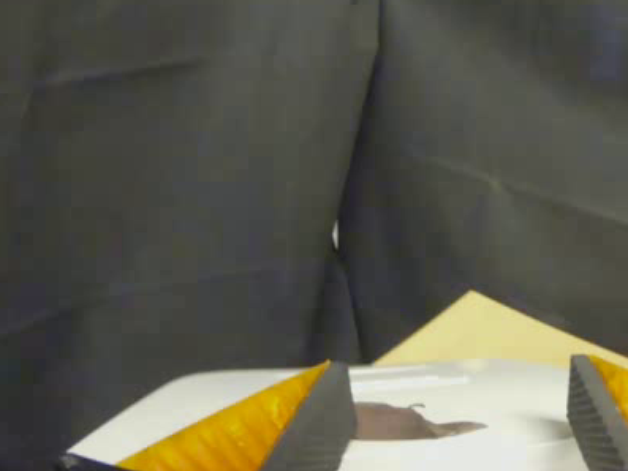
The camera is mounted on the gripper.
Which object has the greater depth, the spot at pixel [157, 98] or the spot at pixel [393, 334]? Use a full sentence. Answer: When the spot at pixel [157, 98] and the spot at pixel [393, 334] are compared by camera distance, the farther is the spot at pixel [393, 334].
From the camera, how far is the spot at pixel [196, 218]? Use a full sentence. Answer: The estimated depth of the spot at pixel [196, 218] from the camera is 637 mm.
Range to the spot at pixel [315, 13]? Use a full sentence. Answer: Measured from the camera, the spot at pixel [315, 13] is 566 mm away.
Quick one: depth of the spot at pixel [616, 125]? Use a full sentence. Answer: From the viewpoint of this photo, the spot at pixel [616, 125] is 476 mm away.
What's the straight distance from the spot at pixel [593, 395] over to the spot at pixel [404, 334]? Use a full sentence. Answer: The distance from the spot at pixel [593, 395] to the spot at pixel [404, 334] is 778 mm.
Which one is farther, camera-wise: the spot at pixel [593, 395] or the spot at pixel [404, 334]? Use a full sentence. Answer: Of the spot at pixel [593, 395] and the spot at pixel [404, 334], the one with the larger depth is the spot at pixel [404, 334].
